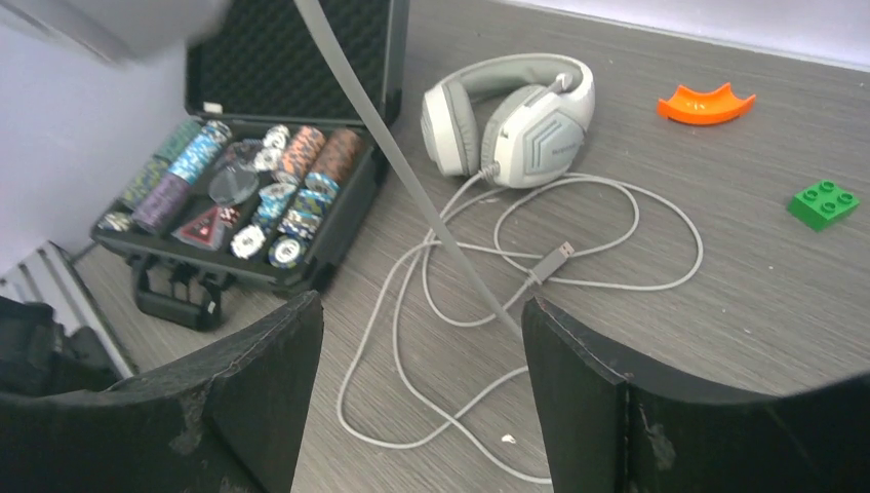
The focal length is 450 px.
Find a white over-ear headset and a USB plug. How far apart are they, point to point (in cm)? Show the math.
White over-ear headset: pixel (529, 144), depth ≈ 40.5 cm
USB plug: pixel (554, 261), depth ≈ 40.5 cm
Gap across the image ≈ 10.9 cm
Depth gap = 40.5 − 40.5 = 0.0 cm
Total distance = √(gap across the image² + depth gap²) = √(10.9² + 0.0²) = 10.9 cm
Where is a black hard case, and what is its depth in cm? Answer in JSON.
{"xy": [261, 76], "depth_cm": 59.8}
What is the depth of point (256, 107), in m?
0.601
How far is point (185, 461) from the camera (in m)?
0.067
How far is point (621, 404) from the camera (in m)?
0.074
